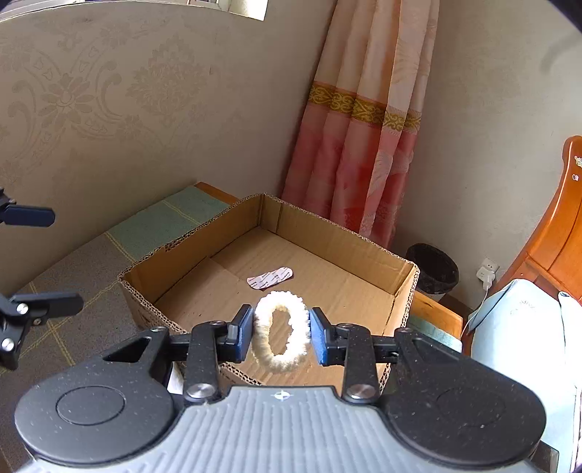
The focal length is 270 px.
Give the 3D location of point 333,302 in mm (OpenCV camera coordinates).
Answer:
(66, 67, 336)

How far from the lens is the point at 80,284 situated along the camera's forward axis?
0.29m

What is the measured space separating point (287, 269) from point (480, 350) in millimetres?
837

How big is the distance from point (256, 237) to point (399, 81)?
584mm

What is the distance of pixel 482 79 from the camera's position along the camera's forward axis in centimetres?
64.7

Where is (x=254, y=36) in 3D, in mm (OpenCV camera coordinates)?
(-55, -433, 423)

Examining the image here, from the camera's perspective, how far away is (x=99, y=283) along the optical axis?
302 mm

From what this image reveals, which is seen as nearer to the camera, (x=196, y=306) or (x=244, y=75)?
(x=196, y=306)

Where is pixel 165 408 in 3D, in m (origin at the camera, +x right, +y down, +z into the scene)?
(-0.025, 0.034, 0.048)

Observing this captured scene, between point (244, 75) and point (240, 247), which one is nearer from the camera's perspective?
point (240, 247)

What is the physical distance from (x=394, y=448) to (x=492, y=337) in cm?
98.9

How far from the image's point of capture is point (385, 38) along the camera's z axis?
0.51 metres

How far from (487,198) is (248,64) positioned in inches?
39.24

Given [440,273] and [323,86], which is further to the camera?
[440,273]

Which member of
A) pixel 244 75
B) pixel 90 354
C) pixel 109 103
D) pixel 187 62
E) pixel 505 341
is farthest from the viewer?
pixel 505 341

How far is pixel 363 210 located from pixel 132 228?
633mm

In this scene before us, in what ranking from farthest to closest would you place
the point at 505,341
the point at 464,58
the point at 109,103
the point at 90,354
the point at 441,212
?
the point at 441,212 > the point at 464,58 > the point at 505,341 > the point at 109,103 > the point at 90,354

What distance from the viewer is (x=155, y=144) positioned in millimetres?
401

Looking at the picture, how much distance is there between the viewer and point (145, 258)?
250mm

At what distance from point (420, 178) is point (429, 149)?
0.13 metres

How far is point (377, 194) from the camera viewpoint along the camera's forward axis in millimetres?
777

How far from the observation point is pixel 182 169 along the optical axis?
48.5 cm

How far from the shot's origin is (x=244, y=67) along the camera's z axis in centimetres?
46.1
